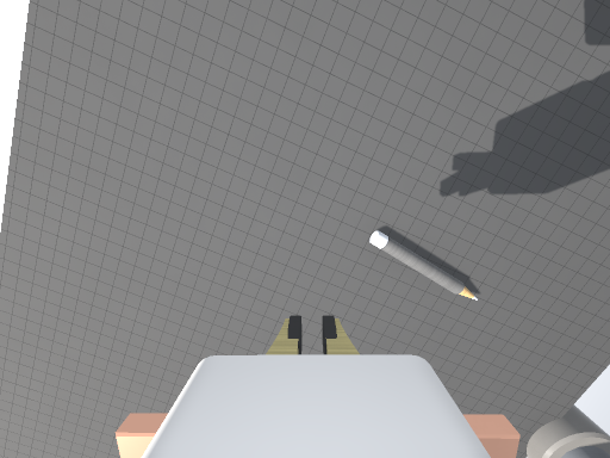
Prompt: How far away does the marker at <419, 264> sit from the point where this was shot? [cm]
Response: I'd say 22.3 cm.

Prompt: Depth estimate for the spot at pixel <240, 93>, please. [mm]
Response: I'd estimate 204 mm.

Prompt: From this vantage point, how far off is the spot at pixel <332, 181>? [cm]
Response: Looks like 22.0 cm.

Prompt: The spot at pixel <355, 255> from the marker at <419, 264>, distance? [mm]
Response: About 60 mm.

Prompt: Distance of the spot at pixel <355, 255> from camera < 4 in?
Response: No

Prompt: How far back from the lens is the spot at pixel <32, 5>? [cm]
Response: Roughly 19.1 cm from the viewpoint.

